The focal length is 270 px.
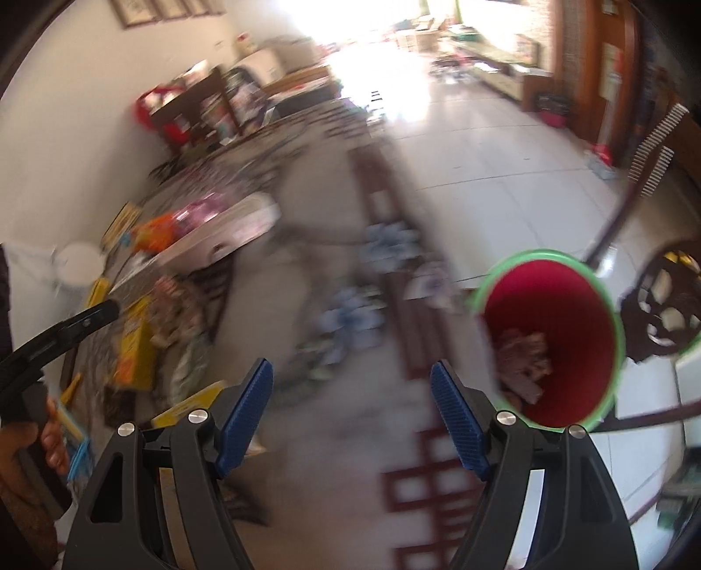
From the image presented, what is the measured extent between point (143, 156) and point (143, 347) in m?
1.049

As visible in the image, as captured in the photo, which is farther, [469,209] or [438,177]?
[438,177]

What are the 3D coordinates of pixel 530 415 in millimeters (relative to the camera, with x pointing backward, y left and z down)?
(-359, -314, 209)

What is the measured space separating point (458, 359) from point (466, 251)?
1009 millimetres

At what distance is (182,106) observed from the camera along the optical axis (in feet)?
2.352

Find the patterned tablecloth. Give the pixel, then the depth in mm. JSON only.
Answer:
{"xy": [363, 417], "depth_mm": 205}

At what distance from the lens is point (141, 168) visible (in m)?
0.785

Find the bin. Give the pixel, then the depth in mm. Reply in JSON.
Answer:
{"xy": [552, 347], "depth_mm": 390}

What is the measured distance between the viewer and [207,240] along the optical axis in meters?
0.299

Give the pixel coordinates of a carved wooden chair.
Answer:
(666, 302)

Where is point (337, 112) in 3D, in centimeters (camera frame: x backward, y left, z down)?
(-47.7, 2.8, -38.7)

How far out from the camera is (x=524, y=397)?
383 millimetres

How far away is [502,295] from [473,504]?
0.286 meters

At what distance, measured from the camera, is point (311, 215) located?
1.093 ft

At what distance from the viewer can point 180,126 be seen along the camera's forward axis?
0.841 m

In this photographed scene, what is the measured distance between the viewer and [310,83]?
1681 mm

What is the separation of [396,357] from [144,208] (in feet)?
2.574

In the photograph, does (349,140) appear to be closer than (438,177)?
Yes

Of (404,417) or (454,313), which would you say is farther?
(454,313)

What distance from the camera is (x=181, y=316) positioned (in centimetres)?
27.0
